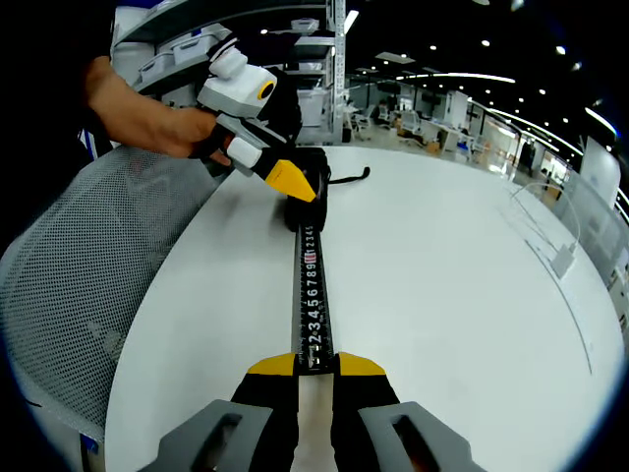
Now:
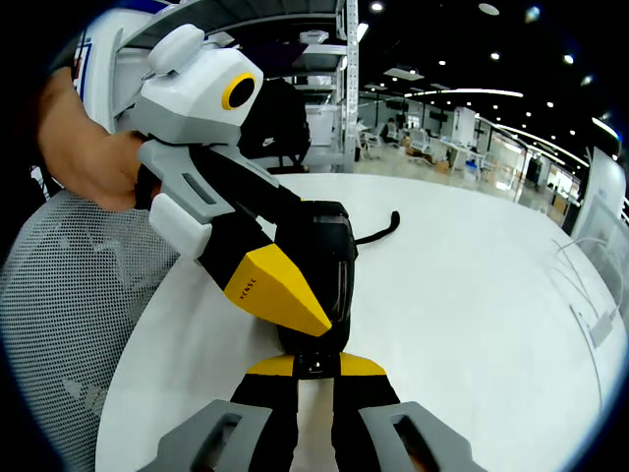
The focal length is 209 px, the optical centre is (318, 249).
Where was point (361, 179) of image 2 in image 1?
[346, 149]
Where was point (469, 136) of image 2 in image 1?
[461, 118]
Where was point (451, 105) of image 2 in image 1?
[443, 88]
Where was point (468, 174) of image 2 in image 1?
[459, 155]
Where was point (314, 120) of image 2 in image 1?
[305, 103]
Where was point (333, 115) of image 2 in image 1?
[323, 98]
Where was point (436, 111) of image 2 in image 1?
[429, 94]
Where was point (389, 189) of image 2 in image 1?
[366, 156]
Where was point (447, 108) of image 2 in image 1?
[439, 91]
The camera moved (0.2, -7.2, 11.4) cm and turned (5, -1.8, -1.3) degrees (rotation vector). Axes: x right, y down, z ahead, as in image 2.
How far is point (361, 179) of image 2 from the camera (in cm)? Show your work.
In image 1: (346, 149)
Lens distortion: too large to triangulate
Depth ≈ 43.5 cm
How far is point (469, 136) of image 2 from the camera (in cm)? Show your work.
In image 1: (461, 118)
Lens distortion: too large to triangulate
Depth ≈ 354.8 cm
